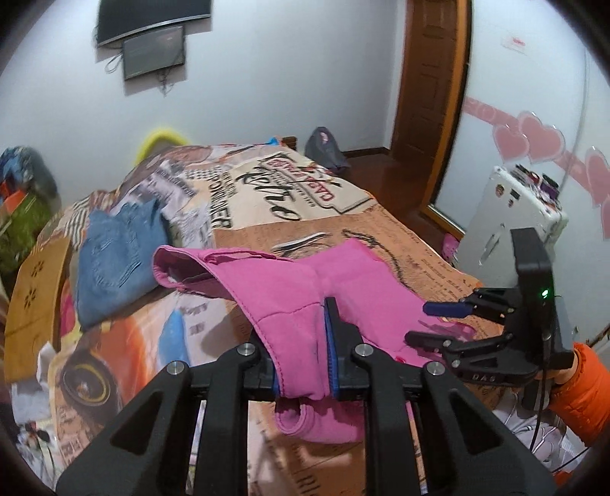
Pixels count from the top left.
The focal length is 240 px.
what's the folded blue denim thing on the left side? it looks like a folded pair of jeans.
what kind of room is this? a bedroom
Which object has the greater depth, the spot at 207,81 or the spot at 261,393? The spot at 207,81
What's the camera depth reading for the bed seen at 400,244? Roughly is fine. About 47 cm
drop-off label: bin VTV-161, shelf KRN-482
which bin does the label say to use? the label says bin VTV-161.
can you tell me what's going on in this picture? a gripper is holding up a piece of pink clothing over a cluttered bed, while a person in an orange sleeve holds another black gripper on the right.
